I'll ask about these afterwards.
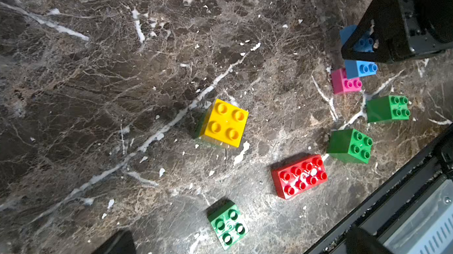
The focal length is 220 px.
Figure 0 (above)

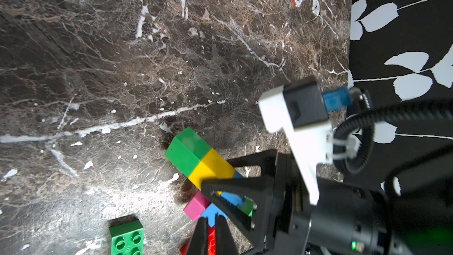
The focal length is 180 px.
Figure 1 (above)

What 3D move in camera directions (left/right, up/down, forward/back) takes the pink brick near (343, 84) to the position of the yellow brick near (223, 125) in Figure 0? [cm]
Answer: 16.0 cm to the left, 4.7 cm down and 12.0 cm back
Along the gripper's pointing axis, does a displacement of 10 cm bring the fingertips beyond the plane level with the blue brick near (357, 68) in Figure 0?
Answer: nope
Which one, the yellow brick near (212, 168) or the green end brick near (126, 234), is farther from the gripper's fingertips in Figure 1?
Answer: the green end brick
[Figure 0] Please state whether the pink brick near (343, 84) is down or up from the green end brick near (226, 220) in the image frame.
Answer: up
